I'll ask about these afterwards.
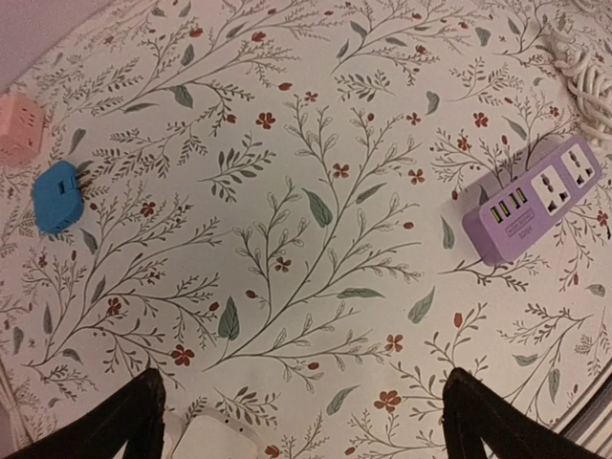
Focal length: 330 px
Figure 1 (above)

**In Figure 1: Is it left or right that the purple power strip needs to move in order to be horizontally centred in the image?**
Left

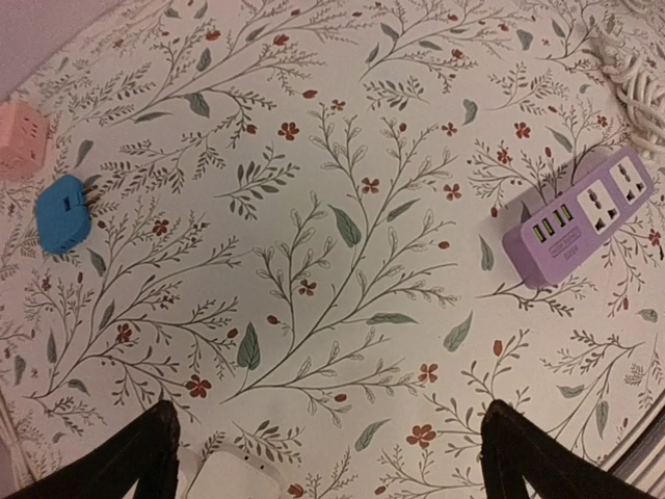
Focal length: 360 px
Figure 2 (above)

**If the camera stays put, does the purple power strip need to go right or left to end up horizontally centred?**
Left

